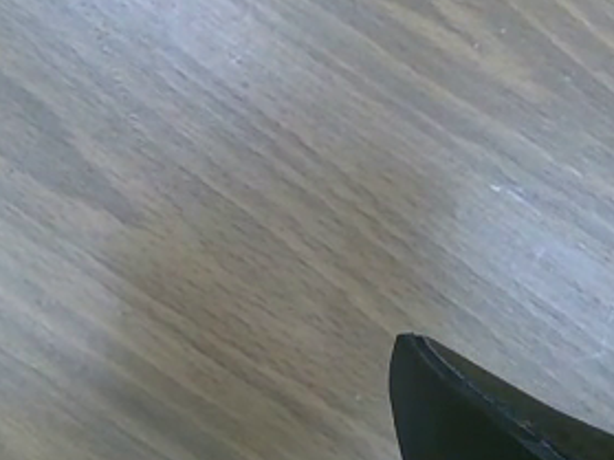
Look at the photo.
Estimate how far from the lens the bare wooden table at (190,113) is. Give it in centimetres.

20.8 centimetres

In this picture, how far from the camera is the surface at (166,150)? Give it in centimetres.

20.9 centimetres

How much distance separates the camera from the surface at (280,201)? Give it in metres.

0.210 metres

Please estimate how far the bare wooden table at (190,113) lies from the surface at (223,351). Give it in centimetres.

5.9 centimetres

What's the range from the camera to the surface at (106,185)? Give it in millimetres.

210 millimetres

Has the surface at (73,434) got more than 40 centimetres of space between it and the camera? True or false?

false

